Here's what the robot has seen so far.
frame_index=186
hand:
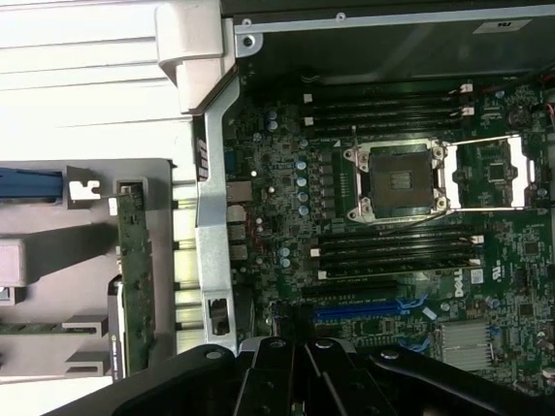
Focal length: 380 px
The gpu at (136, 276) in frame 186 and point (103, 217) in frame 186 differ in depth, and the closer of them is the gpu at (136, 276) in frame 186.
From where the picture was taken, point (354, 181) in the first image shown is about thirty-five centimetres away.
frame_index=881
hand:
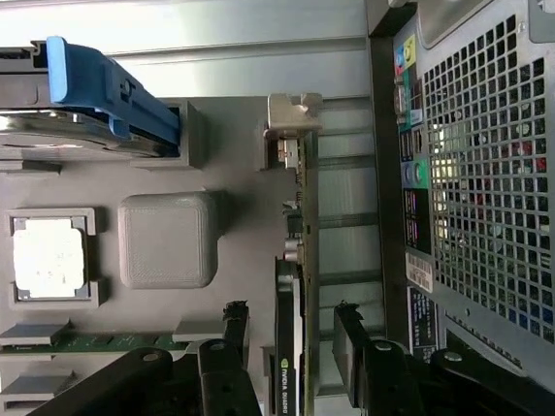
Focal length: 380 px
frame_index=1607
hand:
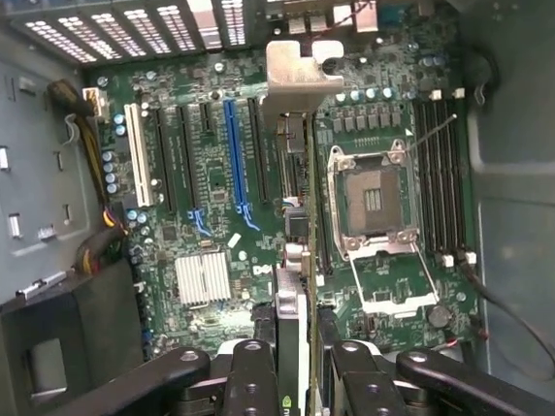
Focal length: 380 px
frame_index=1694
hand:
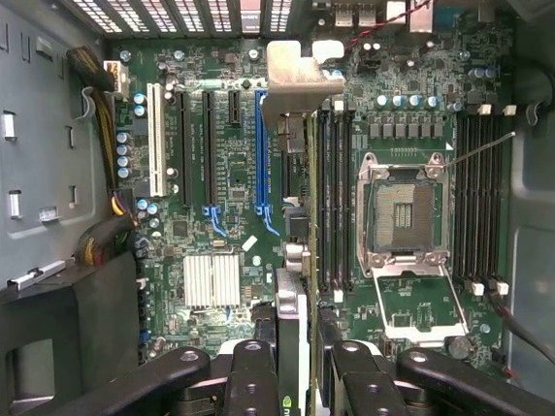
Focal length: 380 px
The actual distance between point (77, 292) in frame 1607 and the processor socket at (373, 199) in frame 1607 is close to twenty-four centimetres.
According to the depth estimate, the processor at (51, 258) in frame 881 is twenty-four centimetres from the camera.
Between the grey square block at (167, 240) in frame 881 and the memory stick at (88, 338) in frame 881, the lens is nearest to the grey square block.
